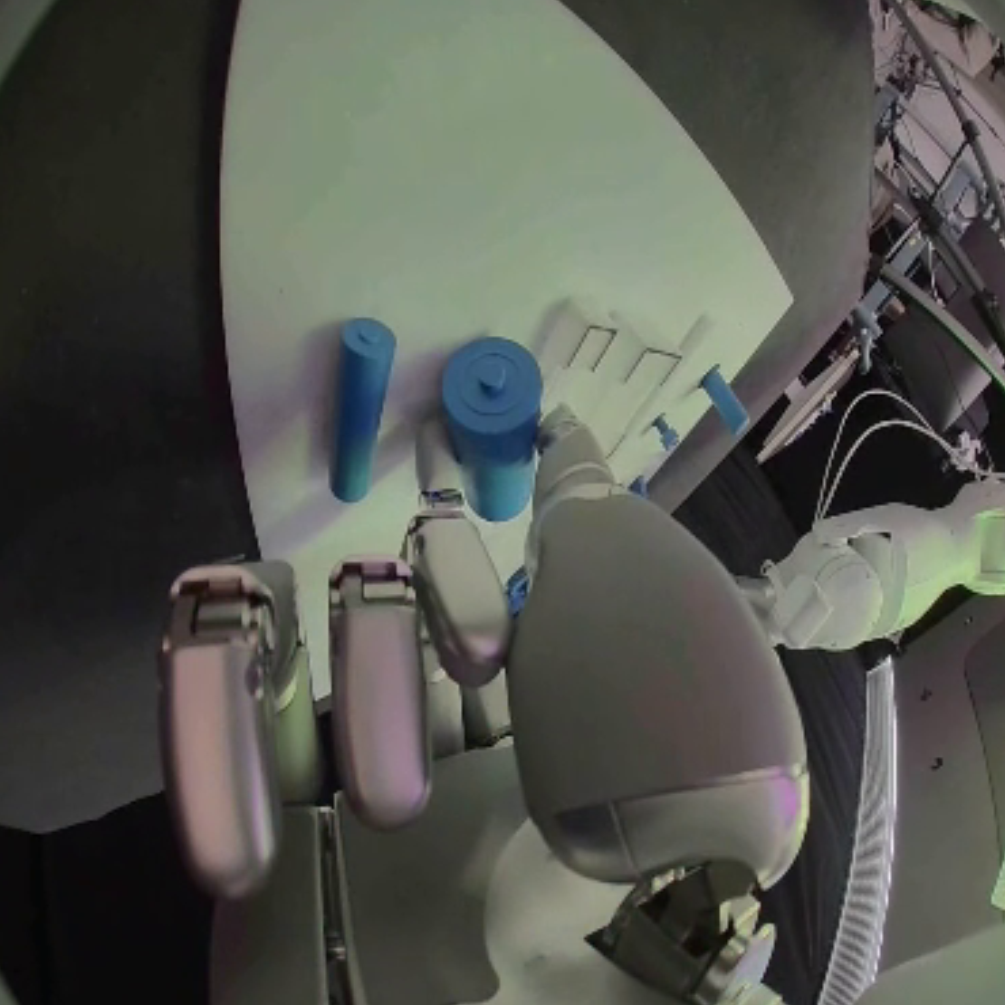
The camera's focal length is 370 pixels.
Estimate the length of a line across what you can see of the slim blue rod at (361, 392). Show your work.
Physical size ≈ 4.9 cm
Endpoints: (350, 504), (370, 318)
Size in the image = √((370 − 350)² + (504 − 318)²) = 187 px
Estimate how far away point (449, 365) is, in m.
0.11
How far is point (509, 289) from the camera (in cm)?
10.5
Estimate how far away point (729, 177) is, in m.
0.11
